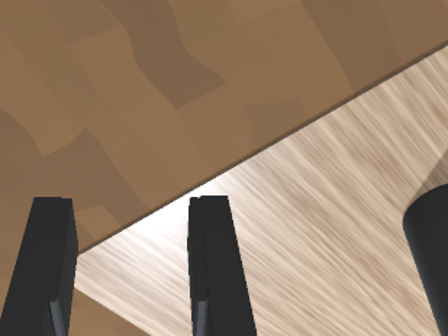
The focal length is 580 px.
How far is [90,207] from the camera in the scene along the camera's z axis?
0.858 ft

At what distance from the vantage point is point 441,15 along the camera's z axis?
0.663 ft

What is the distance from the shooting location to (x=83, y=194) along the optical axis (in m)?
0.255

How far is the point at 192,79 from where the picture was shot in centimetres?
21.5

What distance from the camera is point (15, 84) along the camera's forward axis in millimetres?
212

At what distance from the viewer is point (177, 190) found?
256mm

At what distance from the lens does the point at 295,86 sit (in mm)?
219

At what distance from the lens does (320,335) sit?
338 mm
